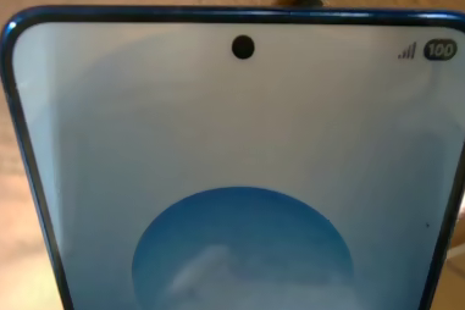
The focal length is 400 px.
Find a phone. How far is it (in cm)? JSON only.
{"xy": [249, 137], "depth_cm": 6.4}
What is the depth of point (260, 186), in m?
0.068
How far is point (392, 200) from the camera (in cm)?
6.9
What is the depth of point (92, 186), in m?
0.068
